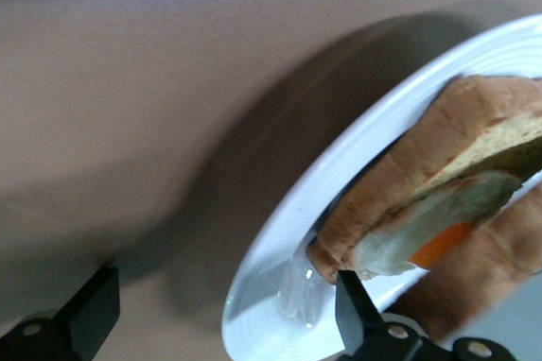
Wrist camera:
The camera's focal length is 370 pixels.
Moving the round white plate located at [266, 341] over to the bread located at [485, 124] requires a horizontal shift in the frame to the right.
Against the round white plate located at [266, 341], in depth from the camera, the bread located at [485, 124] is closer.
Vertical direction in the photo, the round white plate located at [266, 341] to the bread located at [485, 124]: up.
